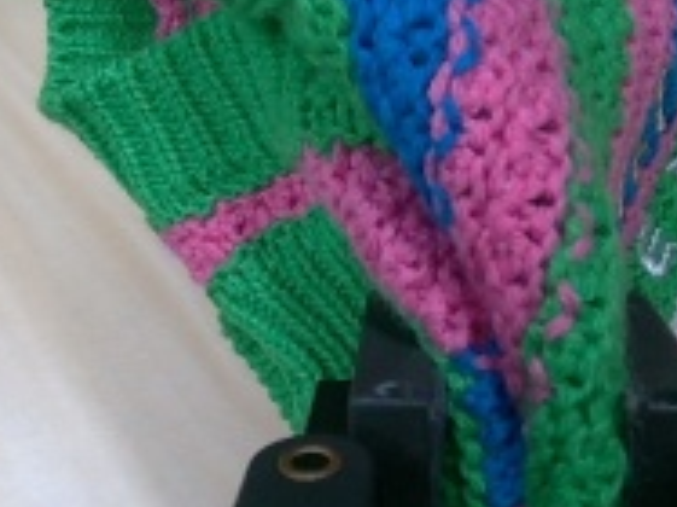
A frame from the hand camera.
- Quick check: how far is pixel (262,41) from pixel (273,229)? Measure in cm.
- 2.5 cm
- Tell me if pixel (247,197) is nearer to the camera than 20 cm. (Y/N)
- Y
- Check whether the distance from the camera to pixel (360,429) is below 4 cm. (Y/N)
- N
